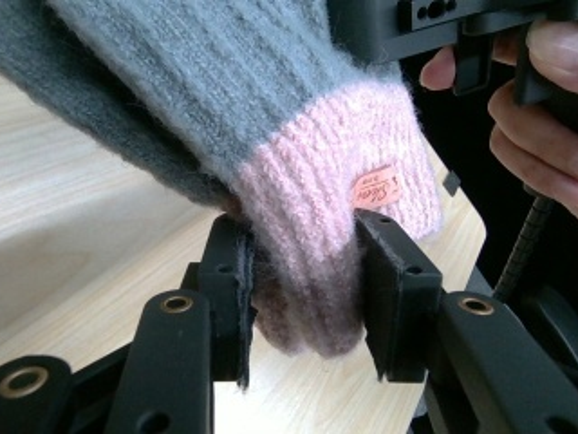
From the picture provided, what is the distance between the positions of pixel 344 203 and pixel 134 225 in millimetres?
176

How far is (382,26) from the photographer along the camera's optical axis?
11.1 cm

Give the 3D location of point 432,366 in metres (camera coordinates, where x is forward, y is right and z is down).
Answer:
(0.074, 0.026, 0.028)

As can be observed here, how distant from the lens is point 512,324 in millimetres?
64

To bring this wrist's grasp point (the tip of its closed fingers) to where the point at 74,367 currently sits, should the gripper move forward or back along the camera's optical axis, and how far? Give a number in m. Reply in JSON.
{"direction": "forward", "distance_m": 0.069}

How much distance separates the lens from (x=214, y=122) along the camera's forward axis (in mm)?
79

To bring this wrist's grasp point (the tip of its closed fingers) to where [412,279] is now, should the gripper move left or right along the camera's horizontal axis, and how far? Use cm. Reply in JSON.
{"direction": "right", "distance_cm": 1.9}

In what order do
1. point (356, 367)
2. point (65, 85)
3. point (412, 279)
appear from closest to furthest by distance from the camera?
point (412, 279) < point (65, 85) < point (356, 367)

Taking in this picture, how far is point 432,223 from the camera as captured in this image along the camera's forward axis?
126 millimetres

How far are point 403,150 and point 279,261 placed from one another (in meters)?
0.051

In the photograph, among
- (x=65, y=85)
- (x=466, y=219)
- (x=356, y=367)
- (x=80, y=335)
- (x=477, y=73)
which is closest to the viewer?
(x=65, y=85)

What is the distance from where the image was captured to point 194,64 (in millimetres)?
91

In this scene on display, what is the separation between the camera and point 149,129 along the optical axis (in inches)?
3.93

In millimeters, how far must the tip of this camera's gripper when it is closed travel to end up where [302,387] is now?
178

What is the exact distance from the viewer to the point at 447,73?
0.166 meters

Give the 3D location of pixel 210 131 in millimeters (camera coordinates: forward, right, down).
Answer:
(78, -16, -17)

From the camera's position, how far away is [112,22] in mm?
85

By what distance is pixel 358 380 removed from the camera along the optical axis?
0.290m

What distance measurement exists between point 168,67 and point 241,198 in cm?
3.6

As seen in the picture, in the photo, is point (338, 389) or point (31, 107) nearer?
point (31, 107)

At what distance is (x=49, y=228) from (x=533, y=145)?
0.236 metres

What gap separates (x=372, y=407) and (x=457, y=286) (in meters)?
0.196

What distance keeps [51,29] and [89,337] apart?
0.153 meters

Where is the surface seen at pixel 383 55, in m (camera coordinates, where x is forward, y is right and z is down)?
(0.116, 0.027, -0.047)

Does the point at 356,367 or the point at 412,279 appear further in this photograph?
the point at 356,367

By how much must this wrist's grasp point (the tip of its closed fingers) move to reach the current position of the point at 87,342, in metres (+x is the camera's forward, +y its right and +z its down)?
(0.077, -0.104, 0.056)

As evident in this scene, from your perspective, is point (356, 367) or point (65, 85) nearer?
point (65, 85)
